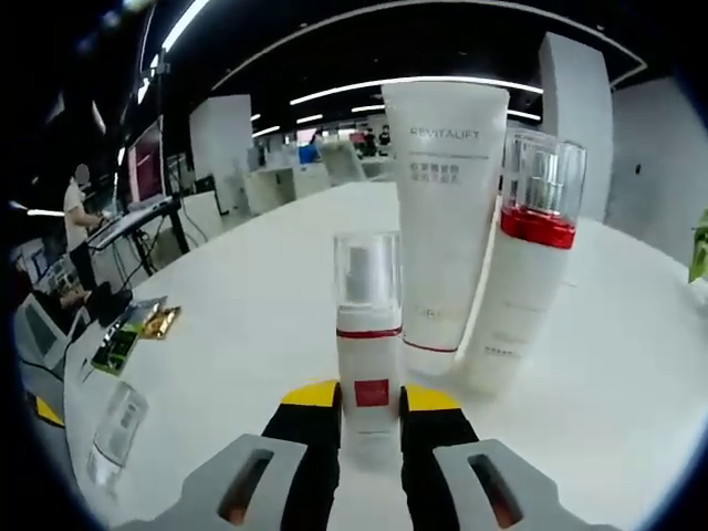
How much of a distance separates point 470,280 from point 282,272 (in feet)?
0.865

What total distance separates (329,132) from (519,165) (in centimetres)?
551.0

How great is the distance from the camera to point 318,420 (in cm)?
6.9

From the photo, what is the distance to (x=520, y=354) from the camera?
10.9cm

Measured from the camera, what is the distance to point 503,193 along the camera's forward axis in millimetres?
89

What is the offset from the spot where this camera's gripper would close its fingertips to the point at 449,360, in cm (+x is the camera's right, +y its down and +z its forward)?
(4.5, 0.2, 2.2)

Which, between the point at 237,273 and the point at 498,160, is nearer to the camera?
the point at 498,160

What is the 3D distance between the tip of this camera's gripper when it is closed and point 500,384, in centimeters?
8.1

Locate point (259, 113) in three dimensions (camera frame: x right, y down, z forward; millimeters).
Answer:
(-2411, -3635, 3808)

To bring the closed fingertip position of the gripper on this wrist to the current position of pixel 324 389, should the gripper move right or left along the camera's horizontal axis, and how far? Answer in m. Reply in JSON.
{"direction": "left", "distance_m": 0.030}

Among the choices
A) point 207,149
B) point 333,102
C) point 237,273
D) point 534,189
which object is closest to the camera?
point 534,189

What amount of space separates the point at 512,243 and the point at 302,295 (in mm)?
228

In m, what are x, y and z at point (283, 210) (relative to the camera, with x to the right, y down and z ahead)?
(-0.240, -0.190, 0.614)

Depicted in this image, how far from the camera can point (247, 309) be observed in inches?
9.62

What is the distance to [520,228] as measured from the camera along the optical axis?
0.083 metres

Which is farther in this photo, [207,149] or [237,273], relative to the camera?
[207,149]

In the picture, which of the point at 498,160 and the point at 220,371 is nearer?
the point at 498,160

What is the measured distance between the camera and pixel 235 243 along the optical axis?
0.427m

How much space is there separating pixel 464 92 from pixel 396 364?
0.398 ft

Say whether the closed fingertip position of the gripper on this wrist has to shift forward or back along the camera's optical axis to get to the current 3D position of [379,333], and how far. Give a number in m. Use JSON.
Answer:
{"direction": "back", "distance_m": 0.044}

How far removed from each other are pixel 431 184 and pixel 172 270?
1.622 feet

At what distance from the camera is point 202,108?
244.5 centimetres

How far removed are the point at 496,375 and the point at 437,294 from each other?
0.069 metres

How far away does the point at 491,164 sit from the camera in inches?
3.37

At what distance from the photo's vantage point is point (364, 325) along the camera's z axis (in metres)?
0.083

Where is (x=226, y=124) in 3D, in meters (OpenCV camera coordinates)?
(-2.517, -2.714, 2.900)

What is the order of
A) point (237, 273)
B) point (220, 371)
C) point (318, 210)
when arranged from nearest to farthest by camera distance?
point (220, 371), point (237, 273), point (318, 210)
